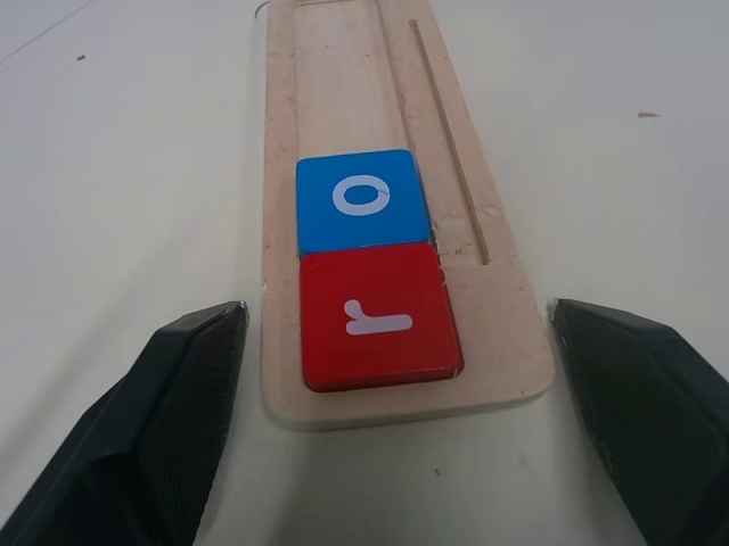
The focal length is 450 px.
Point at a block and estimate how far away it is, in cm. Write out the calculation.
Position in the image: (378, 329)
Opposite edges: (302, 325), (449, 308)
Size in the image = sqrt((449 - 302)**2 + (325 - 308)**2) = 148 px
True size ~ 3.0 cm
Distance from the camera = focal length * true size / size in the image = 450 * 3.0 / 148 = 9.1 cm
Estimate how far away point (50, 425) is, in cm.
9.6
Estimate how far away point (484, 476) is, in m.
0.08
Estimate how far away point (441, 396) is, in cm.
8.7
